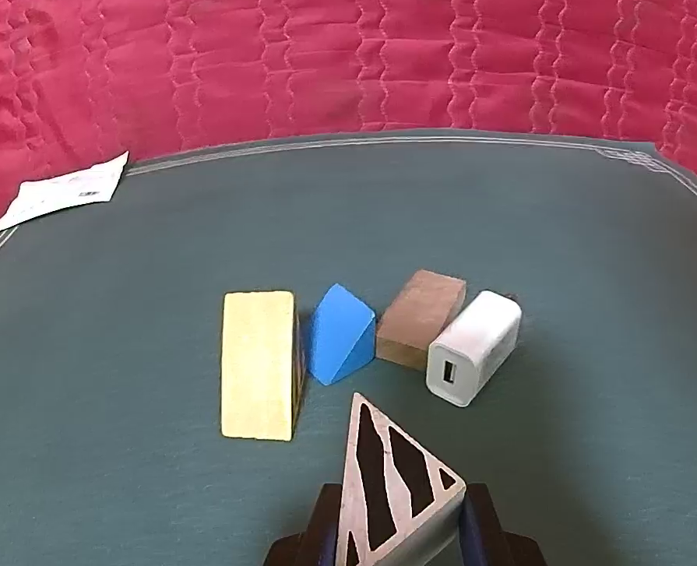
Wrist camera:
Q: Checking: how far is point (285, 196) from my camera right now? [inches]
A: It's 14.9 inches away.
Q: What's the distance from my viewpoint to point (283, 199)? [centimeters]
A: 37.2 centimeters.
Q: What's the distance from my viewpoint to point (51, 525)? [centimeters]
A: Maybe 14.7 centimeters.
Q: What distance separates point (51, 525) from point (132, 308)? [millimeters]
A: About 141 millimeters, straight-line.
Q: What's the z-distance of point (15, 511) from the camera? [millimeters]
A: Somewhere near 152 millimeters.
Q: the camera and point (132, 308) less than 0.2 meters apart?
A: No
